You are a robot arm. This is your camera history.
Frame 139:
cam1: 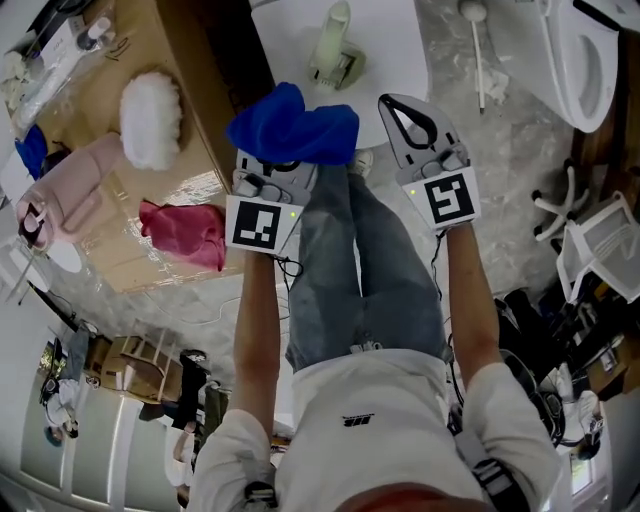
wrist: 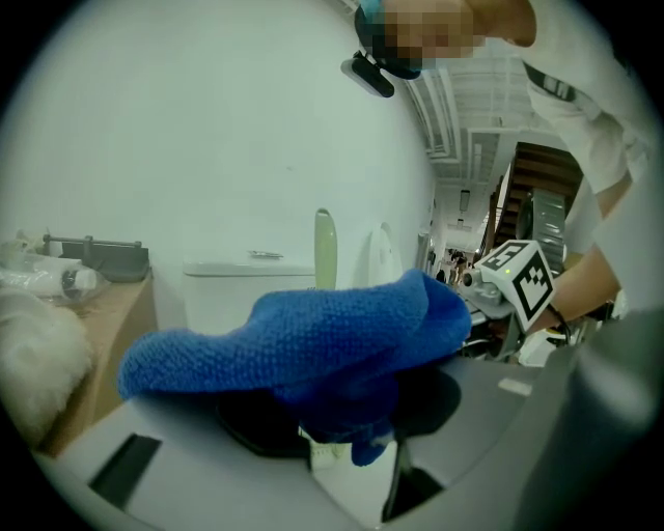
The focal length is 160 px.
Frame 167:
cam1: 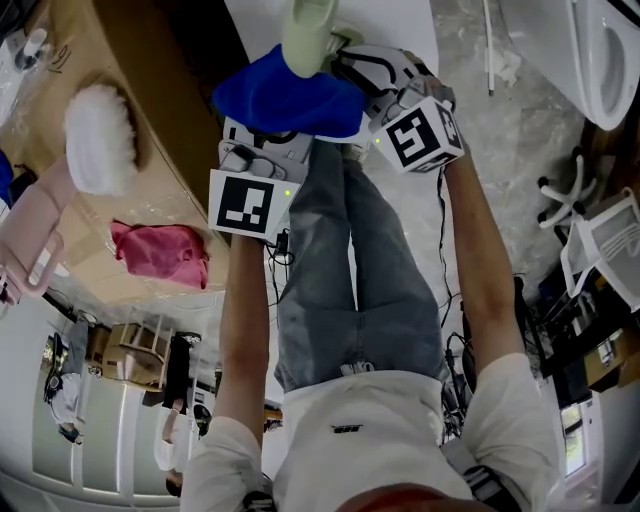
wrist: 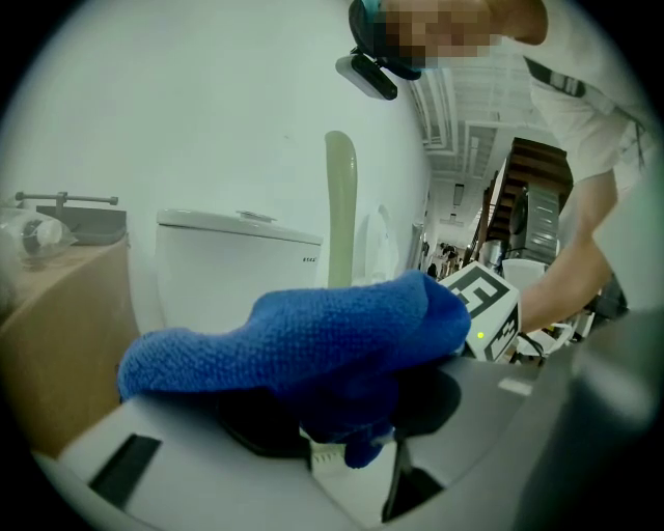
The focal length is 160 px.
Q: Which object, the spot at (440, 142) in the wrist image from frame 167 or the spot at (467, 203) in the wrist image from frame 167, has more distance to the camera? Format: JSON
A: {"estimate": "spot at (467, 203) in the wrist image from frame 167"}
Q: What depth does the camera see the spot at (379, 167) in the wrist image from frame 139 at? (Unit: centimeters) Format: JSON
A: {"estimate_cm": 103.3}
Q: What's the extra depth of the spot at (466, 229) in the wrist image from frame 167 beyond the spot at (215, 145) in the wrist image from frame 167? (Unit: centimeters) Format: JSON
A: {"estimate_cm": 504.7}
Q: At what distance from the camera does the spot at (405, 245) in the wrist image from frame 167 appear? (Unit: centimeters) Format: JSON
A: {"estimate_cm": 205.7}
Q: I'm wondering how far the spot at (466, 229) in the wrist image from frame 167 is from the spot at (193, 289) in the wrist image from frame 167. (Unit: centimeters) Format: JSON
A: {"estimate_cm": 790.5}
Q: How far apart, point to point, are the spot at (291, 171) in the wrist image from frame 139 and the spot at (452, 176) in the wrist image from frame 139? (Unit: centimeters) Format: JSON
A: {"estimate_cm": 377.8}
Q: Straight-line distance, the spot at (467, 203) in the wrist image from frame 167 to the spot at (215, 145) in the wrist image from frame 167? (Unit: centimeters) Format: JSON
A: {"estimate_cm": 551.0}
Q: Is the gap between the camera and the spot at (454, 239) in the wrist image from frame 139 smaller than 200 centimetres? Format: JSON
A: {"estimate": false}
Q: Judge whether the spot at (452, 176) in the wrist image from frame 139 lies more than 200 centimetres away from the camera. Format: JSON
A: {"estimate": true}
